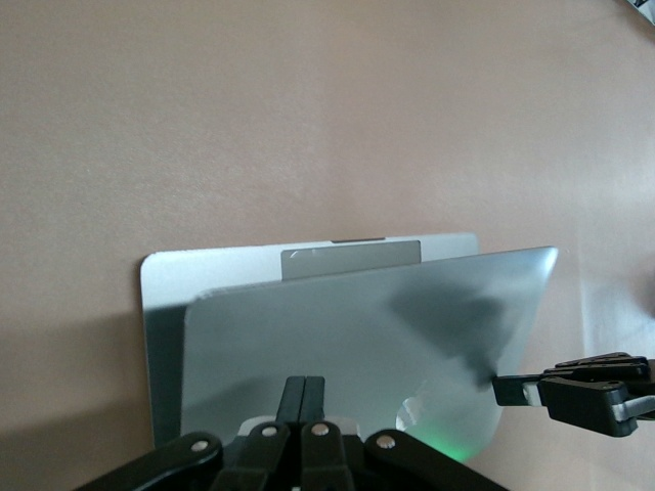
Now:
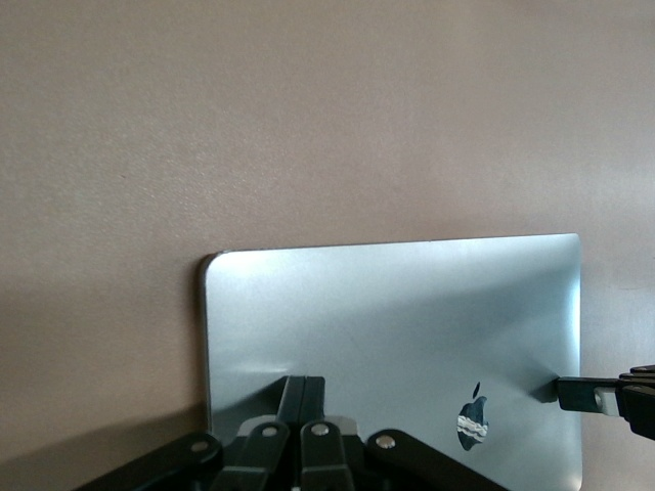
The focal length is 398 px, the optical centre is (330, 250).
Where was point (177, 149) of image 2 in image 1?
[121, 182]
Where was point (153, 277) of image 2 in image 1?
[105, 272]
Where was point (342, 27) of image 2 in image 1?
[250, 83]
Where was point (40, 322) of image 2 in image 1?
[25, 304]
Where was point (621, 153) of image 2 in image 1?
[526, 163]
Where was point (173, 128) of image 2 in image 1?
[118, 168]
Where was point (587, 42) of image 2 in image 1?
[484, 73]
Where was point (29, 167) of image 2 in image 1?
[15, 200]
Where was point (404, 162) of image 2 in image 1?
[308, 181]
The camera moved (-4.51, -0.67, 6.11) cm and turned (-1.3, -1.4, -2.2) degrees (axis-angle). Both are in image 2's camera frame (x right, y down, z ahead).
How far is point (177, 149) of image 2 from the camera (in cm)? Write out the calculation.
In image 1: (121, 182)
Lens distortion: small
Without the rotation = (121, 182) rotated by (1.3, 1.4, 2.2) degrees = (135, 166)
Shift in x = 135 - 177 = -42 px
Pixels from centre = 135 - 330 = -195 px
Depth = (focal length * move right - pixels from centre * move ahead) / shift = (398 * (-4.51) - (-195) * 6.11) / (-42) = (-1794.98 - (-1191.45)) / (-42) = -603.53 / (-42) = 14.4 cm
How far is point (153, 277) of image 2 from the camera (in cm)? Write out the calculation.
In image 1: (105, 272)
Lens distortion: small
Without the rotation = (105, 272) rotated by (1.3, 1.4, 2.2) degrees = (117, 254)
Shift in x = 117 - 153 = -36 px
Pixels from centre = 117 - 330 = -213 px
Depth = (focal length * move right - pixels from centre * move ahead) / shift = (398 * (-4.51) - (-213) * 6.11) / (-36) = (-1794.98 - (-1301.43)) / (-36) = -493.55 / (-36) = 13.7 cm
